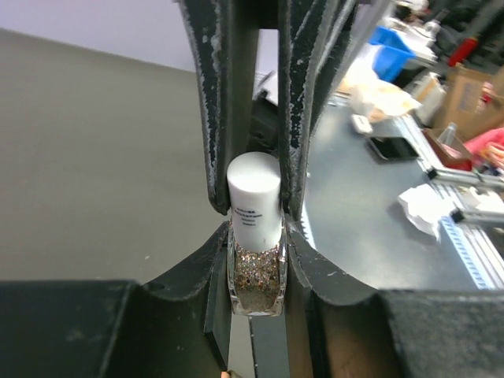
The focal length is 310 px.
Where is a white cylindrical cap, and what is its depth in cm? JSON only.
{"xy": [254, 171], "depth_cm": 8.5}
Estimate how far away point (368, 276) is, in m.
0.513
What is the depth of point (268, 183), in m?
0.083
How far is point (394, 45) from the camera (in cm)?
103.5
